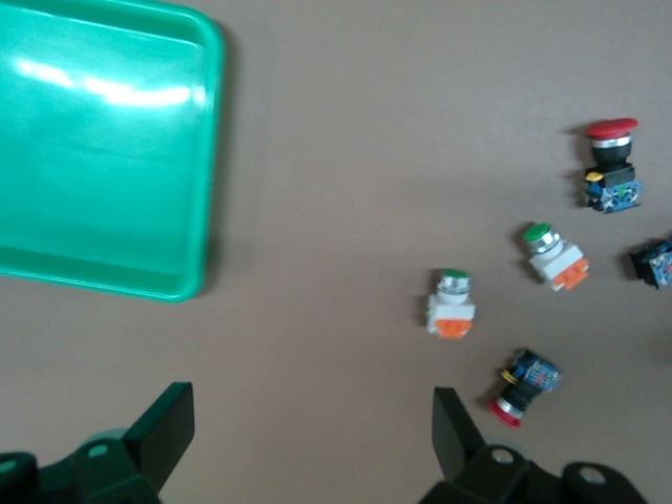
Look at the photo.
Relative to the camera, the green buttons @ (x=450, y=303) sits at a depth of 38.6 cm.
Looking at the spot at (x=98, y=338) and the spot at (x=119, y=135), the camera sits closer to the spot at (x=119, y=135).
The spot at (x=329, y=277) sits 40.7 cm from the camera.
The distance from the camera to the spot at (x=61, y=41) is 34.3 cm.
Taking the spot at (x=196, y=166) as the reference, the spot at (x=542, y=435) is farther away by 11.9 cm.
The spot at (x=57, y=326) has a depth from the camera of 41.8 cm.
